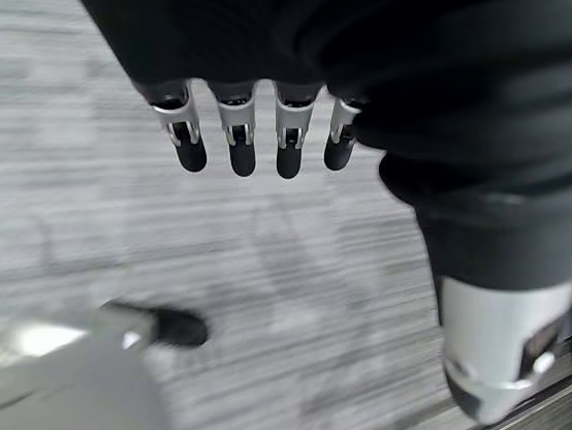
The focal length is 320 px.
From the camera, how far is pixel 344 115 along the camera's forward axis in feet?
0.478

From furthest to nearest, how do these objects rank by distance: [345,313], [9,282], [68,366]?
[345,313], [9,282], [68,366]

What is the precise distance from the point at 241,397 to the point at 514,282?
0.644 m

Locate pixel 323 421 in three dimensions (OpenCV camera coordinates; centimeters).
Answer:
(8.1, 44.2, 65.9)

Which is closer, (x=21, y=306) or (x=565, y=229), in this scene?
(x=565, y=229)

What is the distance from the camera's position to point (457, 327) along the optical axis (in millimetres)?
93

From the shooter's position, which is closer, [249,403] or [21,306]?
[21,306]

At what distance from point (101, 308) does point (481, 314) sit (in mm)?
589

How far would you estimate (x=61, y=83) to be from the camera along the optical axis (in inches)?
22.20

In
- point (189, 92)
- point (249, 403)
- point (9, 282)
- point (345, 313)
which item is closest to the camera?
point (189, 92)

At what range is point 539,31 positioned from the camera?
0.151ft

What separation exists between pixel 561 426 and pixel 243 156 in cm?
132.8

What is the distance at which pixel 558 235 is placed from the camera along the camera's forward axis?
7.3 cm

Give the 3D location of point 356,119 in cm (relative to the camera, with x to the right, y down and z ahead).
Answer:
(1.6, -2.1, 7.3)

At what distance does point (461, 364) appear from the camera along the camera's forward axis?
102 mm

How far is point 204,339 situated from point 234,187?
0.294m

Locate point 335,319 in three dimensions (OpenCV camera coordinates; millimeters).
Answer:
(108, 232, 696)

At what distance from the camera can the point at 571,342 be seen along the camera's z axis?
993mm

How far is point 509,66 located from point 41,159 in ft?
2.151

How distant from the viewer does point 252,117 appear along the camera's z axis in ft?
0.522

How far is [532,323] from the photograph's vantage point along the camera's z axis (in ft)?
0.250
